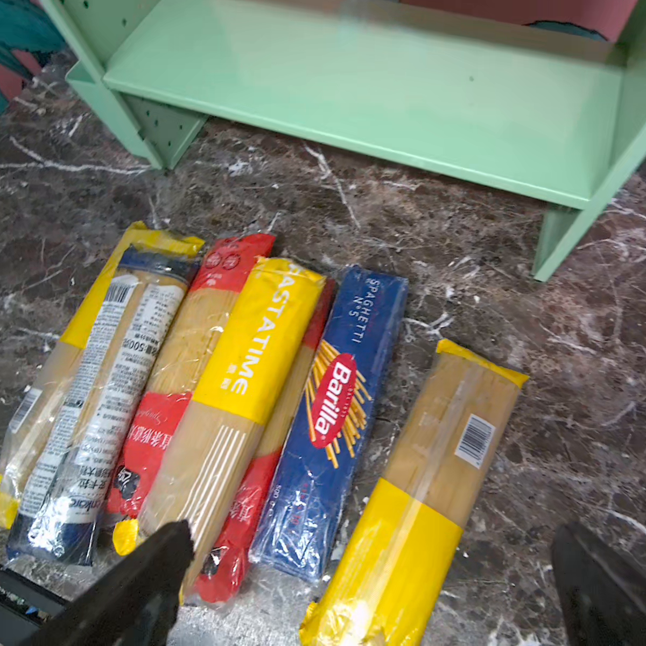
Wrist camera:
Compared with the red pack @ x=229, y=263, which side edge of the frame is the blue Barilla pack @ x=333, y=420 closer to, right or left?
Right
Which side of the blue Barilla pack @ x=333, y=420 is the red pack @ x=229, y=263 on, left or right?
Left
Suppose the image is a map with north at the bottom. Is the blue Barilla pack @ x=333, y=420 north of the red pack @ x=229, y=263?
Yes
